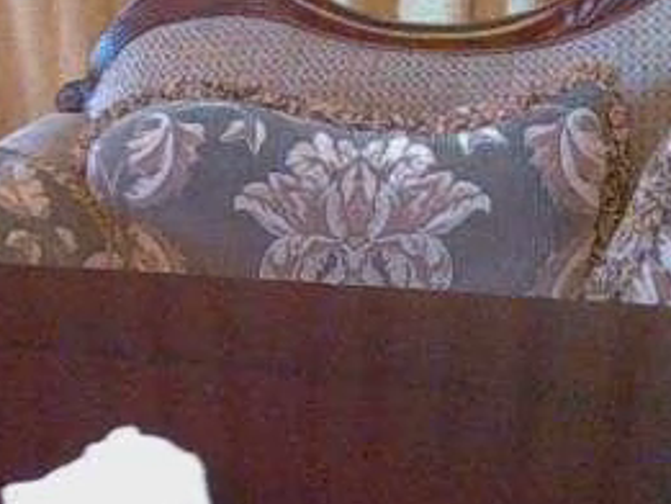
Guess how far pixel (x=106, y=21) is from the lens. Use metres.
About 2.21 metres
How far apart, point to point, are pixel (x=597, y=183) and pixel (x=394, y=415) in metres?
About 1.06 metres
Does pixel (x=394, y=415) appear closer to the camera than pixel (x=124, y=194) in this picture? Answer yes or no.
Yes
For pixel (x=404, y=369) and pixel (x=597, y=183), whose distance to the camera is larger?
Pixel (x=597, y=183)
Checking: how far is pixel (x=104, y=245) from my camera right now in metres?
About 1.37 metres
Please estimate how far pixel (x=104, y=245) lies from pixel (x=404, y=369). Use metres.
About 1.09 metres
From the viewpoint of this shot, is pixel (x=16, y=75) under 4.1 metres away? Answer yes or no.
Yes
